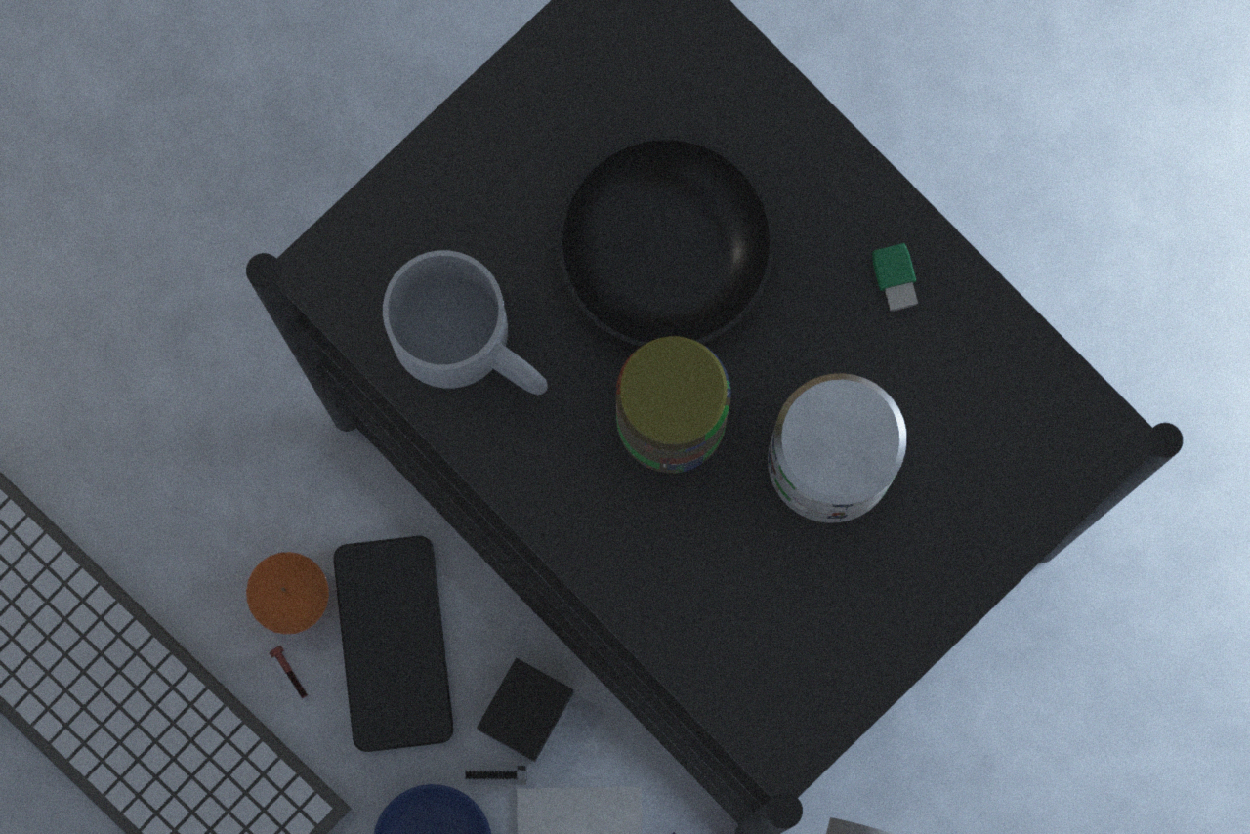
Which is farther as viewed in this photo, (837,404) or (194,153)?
(194,153)

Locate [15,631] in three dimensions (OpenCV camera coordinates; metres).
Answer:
(-0.460, 0.162, 2.951)

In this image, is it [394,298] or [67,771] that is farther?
[67,771]

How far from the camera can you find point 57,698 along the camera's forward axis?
2.948m

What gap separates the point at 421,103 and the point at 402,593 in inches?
14.97

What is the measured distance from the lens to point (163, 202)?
3010mm

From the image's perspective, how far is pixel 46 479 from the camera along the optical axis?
2.983m

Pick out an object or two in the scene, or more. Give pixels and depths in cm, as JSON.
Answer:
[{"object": "mug", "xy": [452, 323], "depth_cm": 229.8}, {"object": "can", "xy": [836, 447], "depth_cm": 218.1}]

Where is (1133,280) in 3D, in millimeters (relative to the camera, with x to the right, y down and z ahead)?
(390, -105, 3002)

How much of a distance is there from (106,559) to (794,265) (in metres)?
0.855

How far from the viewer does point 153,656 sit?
2.949m

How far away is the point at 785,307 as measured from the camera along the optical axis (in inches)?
90.66

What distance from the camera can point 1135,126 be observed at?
301.7 cm

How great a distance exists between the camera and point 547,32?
91.49 inches

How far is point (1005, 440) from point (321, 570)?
0.798m

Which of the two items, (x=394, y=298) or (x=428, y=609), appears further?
(x=428, y=609)

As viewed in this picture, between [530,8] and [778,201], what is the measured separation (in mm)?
761

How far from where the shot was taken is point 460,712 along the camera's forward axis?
296.0 cm
